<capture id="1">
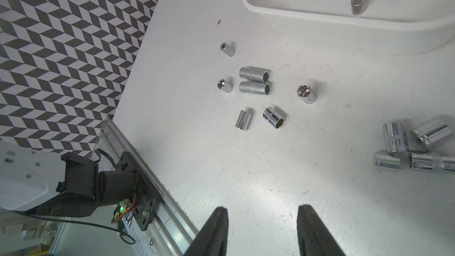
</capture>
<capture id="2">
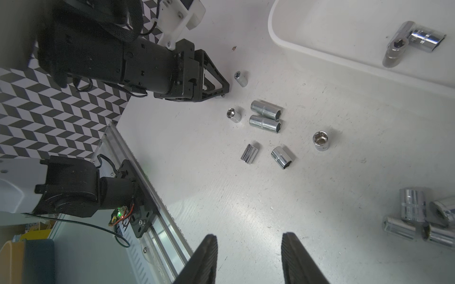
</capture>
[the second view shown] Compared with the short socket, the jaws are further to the left in the image.
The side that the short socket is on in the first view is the right.
